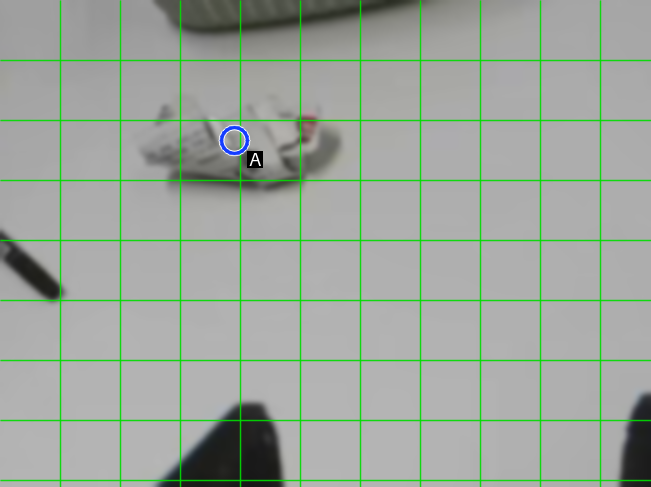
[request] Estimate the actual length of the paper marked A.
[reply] around 7.7 cm
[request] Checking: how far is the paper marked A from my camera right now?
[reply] around 43.3 cm
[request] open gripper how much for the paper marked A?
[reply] around 3.2 cm
